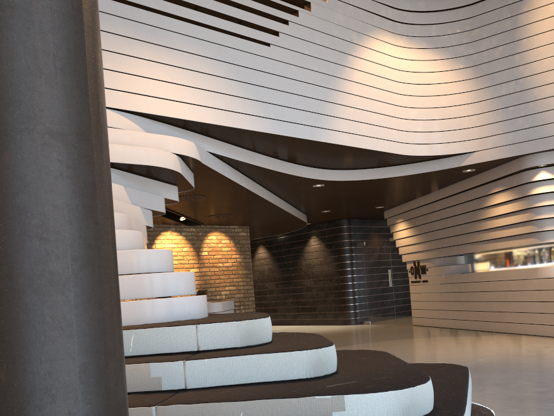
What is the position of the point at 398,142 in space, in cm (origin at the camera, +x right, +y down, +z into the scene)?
(176, -93, 834)

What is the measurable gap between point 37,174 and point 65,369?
1.46ft

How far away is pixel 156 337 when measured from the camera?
3.28 m

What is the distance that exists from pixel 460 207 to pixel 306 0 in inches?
189

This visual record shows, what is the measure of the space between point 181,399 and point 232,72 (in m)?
4.44

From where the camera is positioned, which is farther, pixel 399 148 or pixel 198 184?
pixel 399 148

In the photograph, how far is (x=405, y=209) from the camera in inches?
485

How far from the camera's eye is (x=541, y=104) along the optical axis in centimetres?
810

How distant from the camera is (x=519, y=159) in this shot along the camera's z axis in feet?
27.6

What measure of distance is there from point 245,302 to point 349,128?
586cm

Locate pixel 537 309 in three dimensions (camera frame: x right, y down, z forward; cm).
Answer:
(412, 160, 875)

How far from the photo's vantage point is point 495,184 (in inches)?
361

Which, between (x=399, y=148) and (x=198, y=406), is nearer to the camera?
(x=198, y=406)

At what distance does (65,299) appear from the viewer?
1.26 m

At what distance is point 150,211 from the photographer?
5.74 meters

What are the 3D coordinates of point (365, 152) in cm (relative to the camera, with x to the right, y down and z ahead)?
(125, -76, 810)

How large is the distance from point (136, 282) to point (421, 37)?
6651 mm

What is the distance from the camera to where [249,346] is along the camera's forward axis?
11.1 feet

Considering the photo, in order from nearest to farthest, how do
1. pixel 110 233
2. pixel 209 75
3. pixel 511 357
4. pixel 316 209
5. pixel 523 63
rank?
pixel 110 233
pixel 209 75
pixel 511 357
pixel 523 63
pixel 316 209

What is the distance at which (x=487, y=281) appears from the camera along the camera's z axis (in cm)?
1047

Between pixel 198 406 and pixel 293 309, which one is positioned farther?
pixel 293 309

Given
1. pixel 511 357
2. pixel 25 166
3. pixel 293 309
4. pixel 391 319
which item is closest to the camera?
pixel 25 166

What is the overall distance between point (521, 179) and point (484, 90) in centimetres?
144
